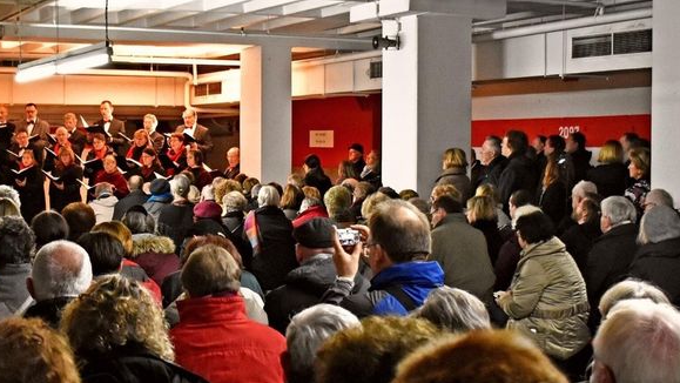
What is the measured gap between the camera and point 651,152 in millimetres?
10984

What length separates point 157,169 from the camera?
53.3 ft

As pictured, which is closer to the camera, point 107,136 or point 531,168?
point 531,168

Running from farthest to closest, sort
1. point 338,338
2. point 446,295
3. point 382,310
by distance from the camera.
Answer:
point 382,310
point 446,295
point 338,338

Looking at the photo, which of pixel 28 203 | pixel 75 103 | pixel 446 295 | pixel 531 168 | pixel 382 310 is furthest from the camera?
pixel 75 103

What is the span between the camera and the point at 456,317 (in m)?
3.70

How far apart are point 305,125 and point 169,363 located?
19.1 m

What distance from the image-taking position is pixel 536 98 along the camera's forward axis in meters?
18.0

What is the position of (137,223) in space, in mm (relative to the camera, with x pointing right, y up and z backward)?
(-1303, -208, -7670)

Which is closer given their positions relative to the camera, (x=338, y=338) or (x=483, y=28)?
(x=338, y=338)

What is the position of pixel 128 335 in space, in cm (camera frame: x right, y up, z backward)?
(-61, -42, -344)

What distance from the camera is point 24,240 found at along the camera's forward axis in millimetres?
5651

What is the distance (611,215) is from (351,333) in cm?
528

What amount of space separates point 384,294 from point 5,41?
41.1 feet

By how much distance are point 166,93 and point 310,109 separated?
9.47 feet

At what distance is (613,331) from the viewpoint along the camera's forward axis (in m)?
3.01

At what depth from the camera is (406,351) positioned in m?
2.47

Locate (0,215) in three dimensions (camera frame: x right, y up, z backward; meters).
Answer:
(-2.10, -0.15, -7.33)

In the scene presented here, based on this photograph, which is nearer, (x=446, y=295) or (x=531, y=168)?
(x=446, y=295)

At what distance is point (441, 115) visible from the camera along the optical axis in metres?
13.4

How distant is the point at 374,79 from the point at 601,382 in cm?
1513

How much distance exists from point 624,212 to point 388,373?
5382 mm

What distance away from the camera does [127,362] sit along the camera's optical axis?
131 inches
